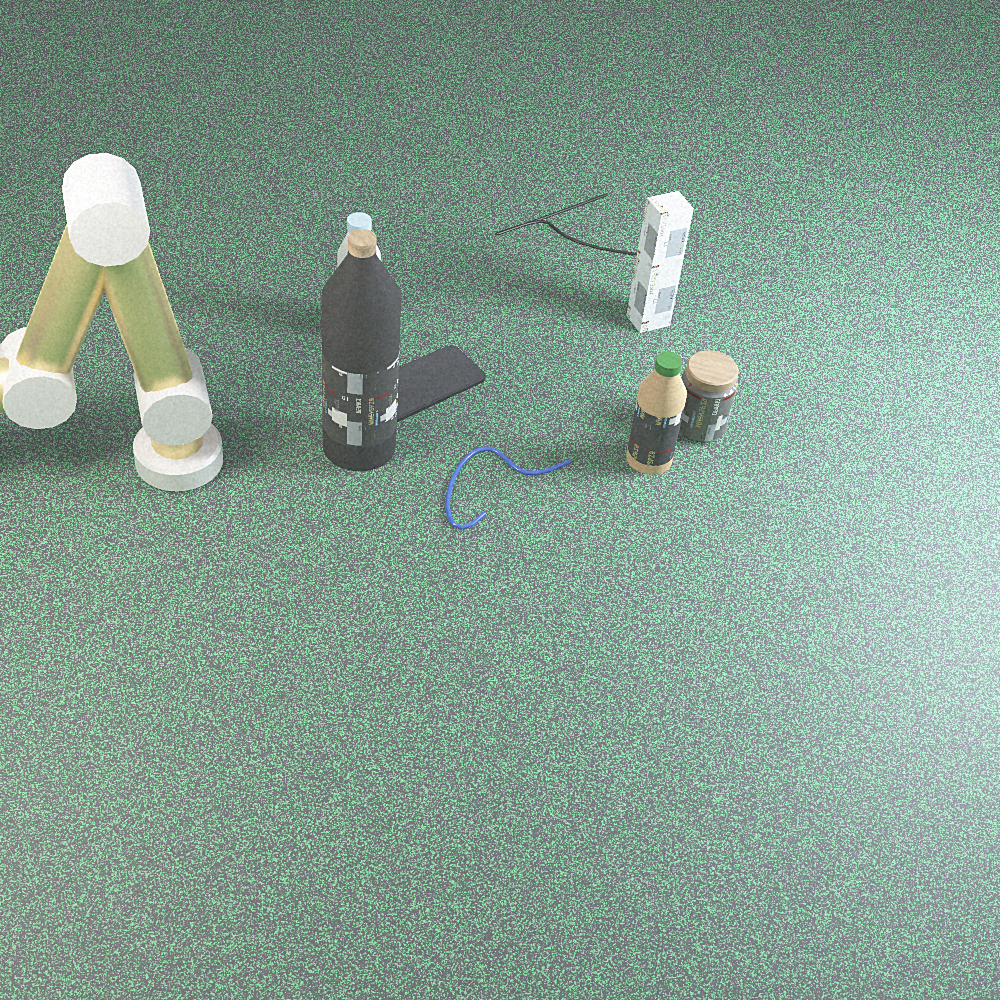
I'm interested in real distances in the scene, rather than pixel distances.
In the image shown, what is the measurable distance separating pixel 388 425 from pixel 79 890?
64.0 centimetres

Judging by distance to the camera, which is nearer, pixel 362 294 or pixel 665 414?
pixel 362 294

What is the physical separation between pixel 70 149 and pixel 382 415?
2.568 ft

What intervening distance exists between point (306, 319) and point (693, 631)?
2.231 ft

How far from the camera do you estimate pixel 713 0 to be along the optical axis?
2706mm

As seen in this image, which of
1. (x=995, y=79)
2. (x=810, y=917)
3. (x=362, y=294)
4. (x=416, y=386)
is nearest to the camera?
(x=810, y=917)

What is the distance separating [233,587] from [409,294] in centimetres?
55.3

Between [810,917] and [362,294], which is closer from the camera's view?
[810,917]

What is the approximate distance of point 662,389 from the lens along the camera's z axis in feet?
5.92

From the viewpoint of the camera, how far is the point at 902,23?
270.0cm

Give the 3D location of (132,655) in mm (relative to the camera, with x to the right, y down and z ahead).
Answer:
(-387, 164, 1647)

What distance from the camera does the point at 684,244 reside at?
1.99 meters

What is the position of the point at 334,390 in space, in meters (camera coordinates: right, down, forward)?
(-0.188, -0.125, 1.776)

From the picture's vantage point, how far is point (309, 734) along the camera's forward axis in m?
1.59

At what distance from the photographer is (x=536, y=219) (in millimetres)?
2223

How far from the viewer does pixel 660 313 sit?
6.765ft

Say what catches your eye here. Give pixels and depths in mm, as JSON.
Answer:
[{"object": "jar", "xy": [708, 395], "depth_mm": 1877}]

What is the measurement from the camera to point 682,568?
1790 mm
